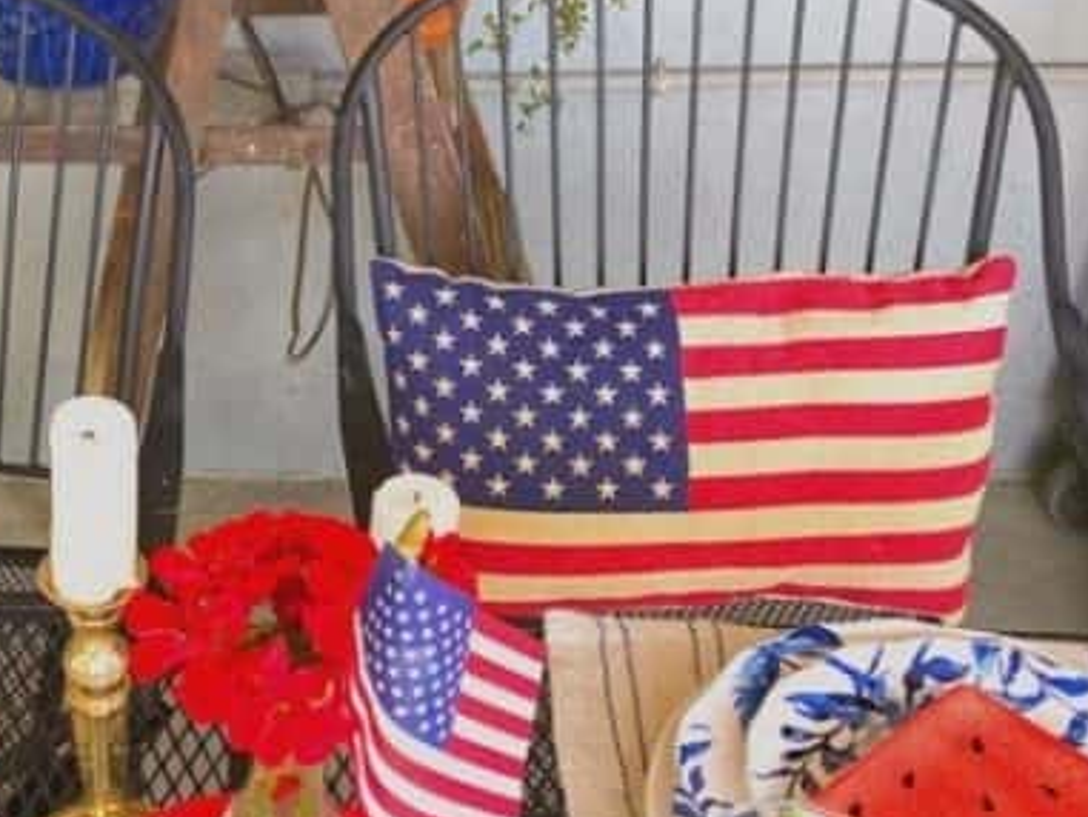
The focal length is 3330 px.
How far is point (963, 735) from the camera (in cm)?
203.4
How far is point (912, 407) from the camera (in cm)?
244.8
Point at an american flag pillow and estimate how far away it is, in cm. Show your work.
Position in the image: (701, 435)
Edges: (392, 418), (986, 447)
Apparent size = sqrt((986 - 392)^2 + (447 - 418)^2) = 595 px
Physical size: about 44.1 cm
Distance = focal length * physical size / apparent size = 3330 * 44.1 / 595 = 246.8 cm
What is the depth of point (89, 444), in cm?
175.6
